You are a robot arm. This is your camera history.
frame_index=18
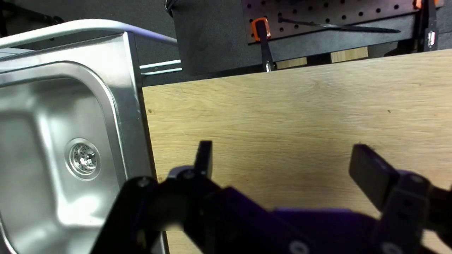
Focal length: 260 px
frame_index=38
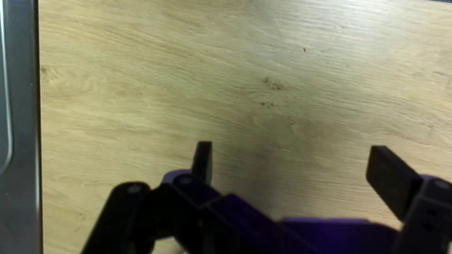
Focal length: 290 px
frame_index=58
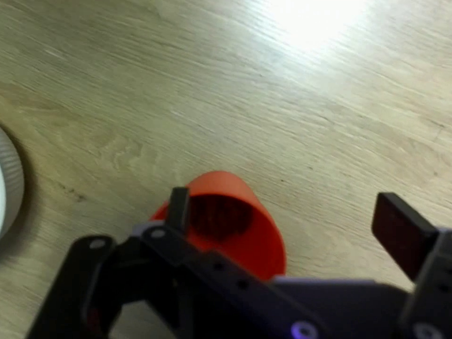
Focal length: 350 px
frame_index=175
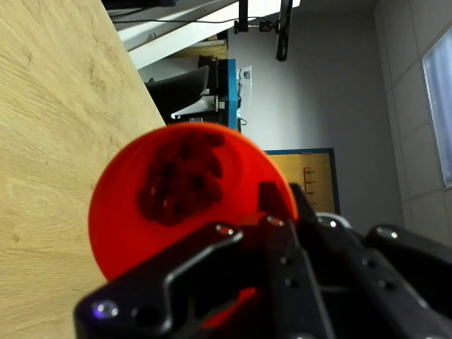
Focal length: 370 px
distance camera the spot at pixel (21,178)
0.316 m

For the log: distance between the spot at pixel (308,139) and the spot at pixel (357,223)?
1.133 m

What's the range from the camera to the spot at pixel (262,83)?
4.587 m

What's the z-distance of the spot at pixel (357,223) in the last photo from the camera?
4.304 m

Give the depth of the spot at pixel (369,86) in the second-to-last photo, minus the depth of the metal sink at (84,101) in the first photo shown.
-0.266 m

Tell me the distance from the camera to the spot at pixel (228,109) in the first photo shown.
0.393 m

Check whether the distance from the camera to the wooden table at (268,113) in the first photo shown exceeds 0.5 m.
no

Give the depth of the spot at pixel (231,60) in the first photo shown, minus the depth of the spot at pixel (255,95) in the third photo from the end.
0.143 m

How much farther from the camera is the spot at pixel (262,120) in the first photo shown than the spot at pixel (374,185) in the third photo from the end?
0.230 m

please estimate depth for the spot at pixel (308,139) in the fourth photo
4.481 m

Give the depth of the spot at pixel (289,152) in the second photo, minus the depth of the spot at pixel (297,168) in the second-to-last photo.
0.072 m

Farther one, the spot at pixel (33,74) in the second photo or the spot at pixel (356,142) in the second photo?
the spot at pixel (33,74) in the second photo

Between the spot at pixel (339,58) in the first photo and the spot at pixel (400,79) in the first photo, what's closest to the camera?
the spot at pixel (400,79) in the first photo

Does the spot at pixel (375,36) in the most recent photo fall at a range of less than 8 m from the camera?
yes

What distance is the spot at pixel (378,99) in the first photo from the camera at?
0.334 m

